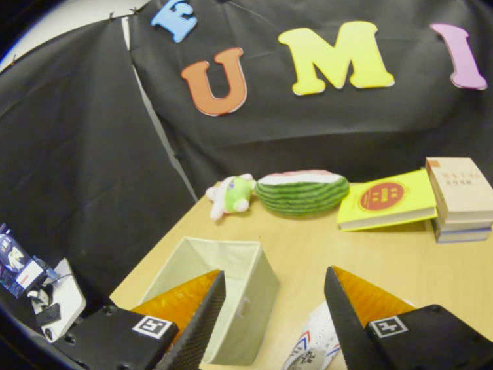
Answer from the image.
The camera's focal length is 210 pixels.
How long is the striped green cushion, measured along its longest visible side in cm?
About 28.3 centimetres
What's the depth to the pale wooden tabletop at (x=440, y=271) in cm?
About 35.5 centimetres
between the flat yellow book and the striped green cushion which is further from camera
The striped green cushion
